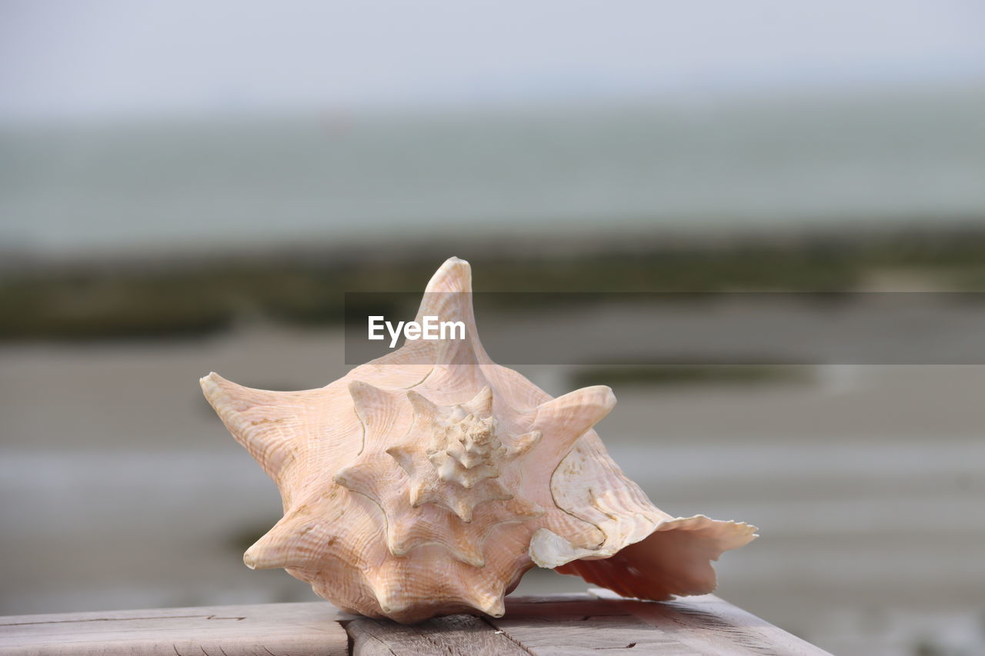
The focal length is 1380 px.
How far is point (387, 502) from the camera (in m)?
0.43
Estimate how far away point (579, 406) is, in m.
0.45
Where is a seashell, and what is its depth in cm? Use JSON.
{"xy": [453, 483], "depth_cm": 42.6}
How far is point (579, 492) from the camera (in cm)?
45.9
